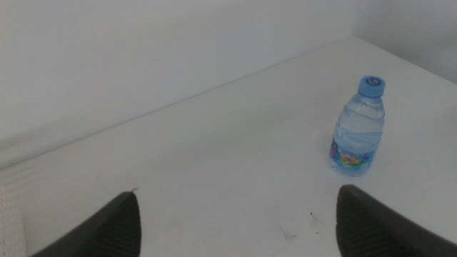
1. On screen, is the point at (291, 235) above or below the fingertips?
Below.
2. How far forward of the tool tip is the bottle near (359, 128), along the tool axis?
Around 0.311 meters.
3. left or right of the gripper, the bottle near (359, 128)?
Right.
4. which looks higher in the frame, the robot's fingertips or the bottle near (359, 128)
The bottle near (359, 128).
